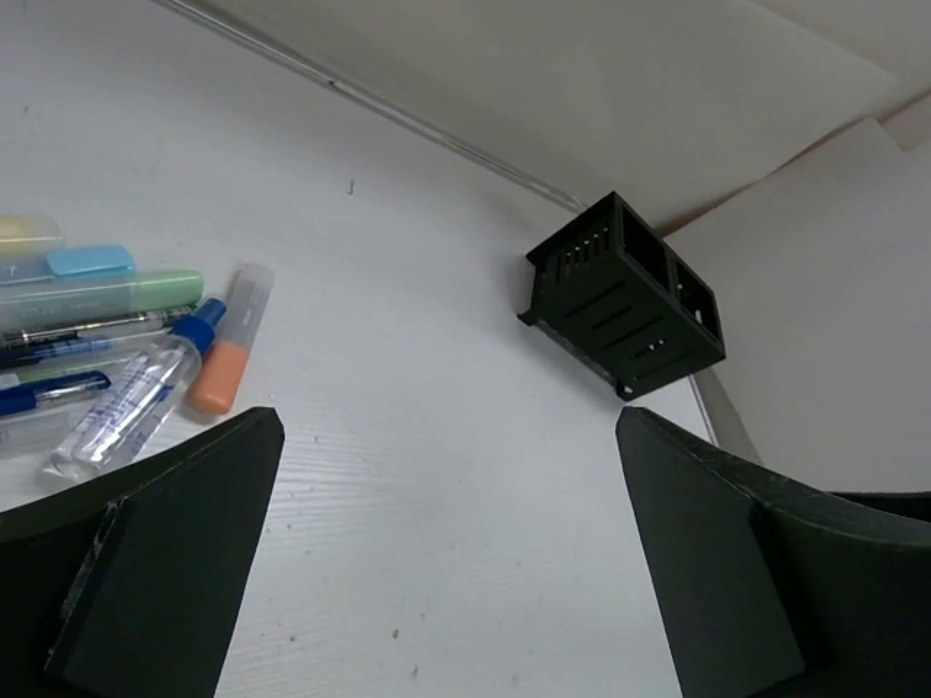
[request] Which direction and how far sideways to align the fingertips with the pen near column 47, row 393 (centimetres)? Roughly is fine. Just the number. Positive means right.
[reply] -21
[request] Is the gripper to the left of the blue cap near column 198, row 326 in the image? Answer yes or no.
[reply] no
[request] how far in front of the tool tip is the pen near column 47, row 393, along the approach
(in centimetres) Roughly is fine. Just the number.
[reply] 8
